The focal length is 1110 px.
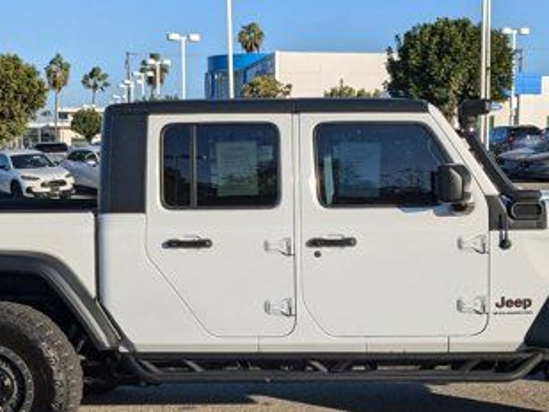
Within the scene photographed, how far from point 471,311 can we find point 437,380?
1.36 ft

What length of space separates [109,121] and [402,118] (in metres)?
1.61

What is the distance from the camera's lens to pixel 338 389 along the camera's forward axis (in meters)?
7.69

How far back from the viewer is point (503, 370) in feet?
19.6

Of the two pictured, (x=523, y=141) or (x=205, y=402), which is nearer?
(x=205, y=402)

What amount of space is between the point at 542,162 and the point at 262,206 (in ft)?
103

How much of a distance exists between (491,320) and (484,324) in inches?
1.7

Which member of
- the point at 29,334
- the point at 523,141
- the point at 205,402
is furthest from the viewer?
the point at 523,141

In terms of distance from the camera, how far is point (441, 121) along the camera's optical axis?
601cm

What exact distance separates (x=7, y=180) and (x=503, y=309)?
2638cm

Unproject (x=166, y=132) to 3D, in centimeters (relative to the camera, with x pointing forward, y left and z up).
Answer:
(607, 59, 40)

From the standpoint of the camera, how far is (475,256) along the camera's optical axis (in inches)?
232

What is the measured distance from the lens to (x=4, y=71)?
5702 cm

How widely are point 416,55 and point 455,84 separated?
2872 mm

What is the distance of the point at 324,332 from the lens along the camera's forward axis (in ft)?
19.4

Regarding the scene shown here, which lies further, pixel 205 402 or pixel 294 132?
pixel 205 402

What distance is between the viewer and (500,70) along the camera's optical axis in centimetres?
6208

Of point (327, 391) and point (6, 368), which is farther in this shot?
point (327, 391)

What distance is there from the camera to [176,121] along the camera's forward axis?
6065 millimetres

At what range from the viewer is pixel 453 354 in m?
5.92

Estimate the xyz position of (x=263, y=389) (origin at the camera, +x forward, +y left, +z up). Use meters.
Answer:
(7.71, 0.08, -1.29)

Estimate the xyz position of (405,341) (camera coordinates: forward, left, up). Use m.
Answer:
(5.89, -0.71, -0.73)

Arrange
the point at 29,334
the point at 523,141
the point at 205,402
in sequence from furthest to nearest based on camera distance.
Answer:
the point at 523,141, the point at 205,402, the point at 29,334
